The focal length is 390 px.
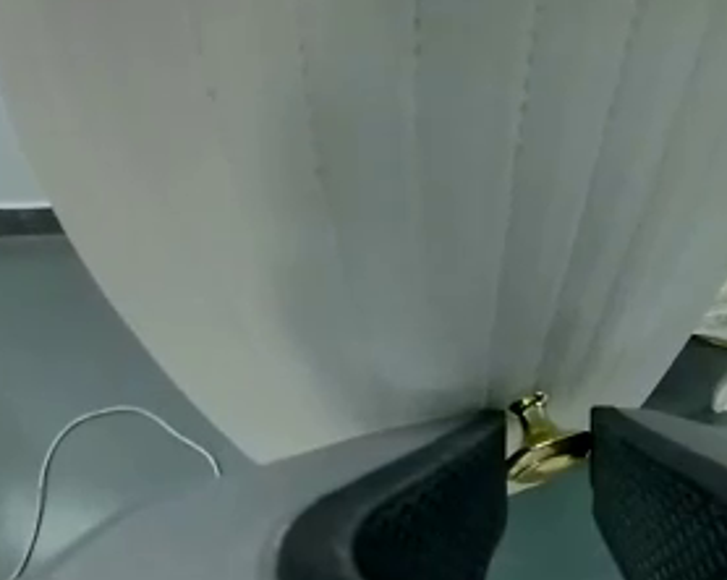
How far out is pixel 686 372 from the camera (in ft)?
1.986

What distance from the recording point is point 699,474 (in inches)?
2.26

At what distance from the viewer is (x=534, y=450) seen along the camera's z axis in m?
0.103

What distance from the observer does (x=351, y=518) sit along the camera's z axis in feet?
0.231

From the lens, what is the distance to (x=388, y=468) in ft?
0.282

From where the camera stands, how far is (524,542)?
0.537 m

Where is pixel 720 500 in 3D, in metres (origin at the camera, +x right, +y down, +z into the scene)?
(0.059, 0.043, 0.049)

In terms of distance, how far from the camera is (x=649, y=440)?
0.252 feet

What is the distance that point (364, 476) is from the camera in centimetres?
8.3

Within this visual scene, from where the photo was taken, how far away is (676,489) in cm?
6.3

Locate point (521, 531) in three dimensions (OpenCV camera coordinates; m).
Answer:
(0.207, 0.383, 0.546)
